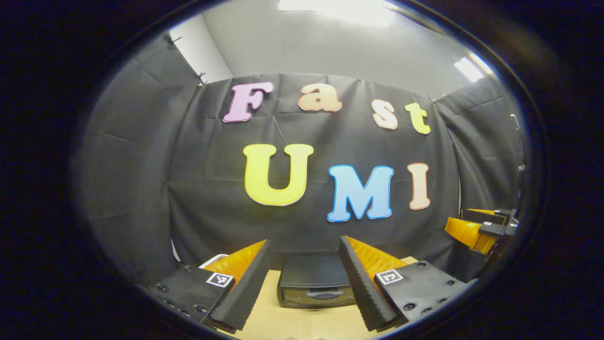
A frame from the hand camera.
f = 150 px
1. Depth of the spot at (245,155) from the viewer?
78.6 cm.
2. From the camera, how far is the spot at (220,157)?
Its depth is about 76.9 cm.
3. the spot at (268,103) or the spot at (339,282) nearer to camera
The nearer one is the spot at (339,282).
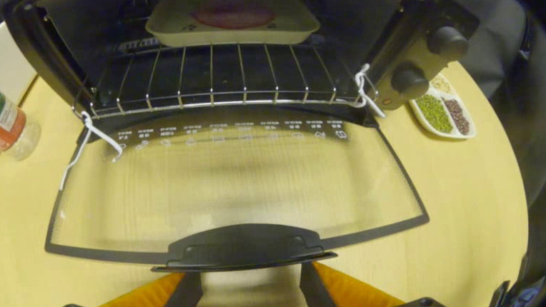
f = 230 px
4. Depth of the spot at (334,210) from the viewer?
19.7 cm.
5. From the camera, how far is the spot at (266,132)?
Its depth is about 22.3 cm.
6. the spot at (345,67) or the spot at (141,236) nearer to camera
The nearer one is the spot at (141,236).
